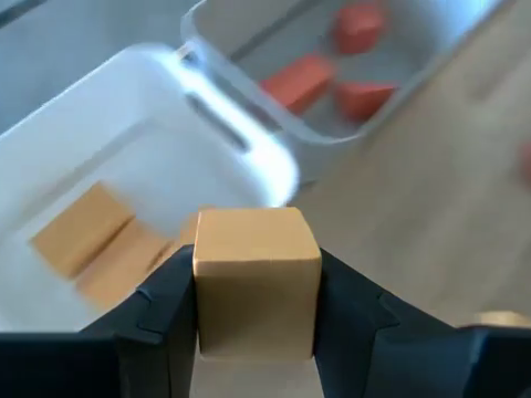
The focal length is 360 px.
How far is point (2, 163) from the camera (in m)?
0.213
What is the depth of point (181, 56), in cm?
21.7
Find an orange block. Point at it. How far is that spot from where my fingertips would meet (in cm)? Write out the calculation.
Where the fingertips would meet: at (251, 265), depth ≈ 11.0 cm
Orange block: at (298, 84), depth ≈ 27.2 cm
Forward = object depth − fingertip depth = 27.2 − 11.0 = 16.2 cm
Right of the fingertips ≈ 5.1 cm
Down from the fingertips ≈ -10.9 cm
Total distance = √(forward² + right² + down²) = √(16.2² + 5.1² + (-10.9)²) = 20.2 cm
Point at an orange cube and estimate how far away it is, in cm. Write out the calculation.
Location: (360, 23)
Edge pixels: (334, 28), (383, 28)
Span in the image = 383 − 334 = 49 px
True span ≈ 4.0 cm
Distance from the camera = focal length × true span ÷ span in the image = 360 × 4.0 ÷ 49 = 29.4 cm
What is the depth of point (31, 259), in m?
0.250
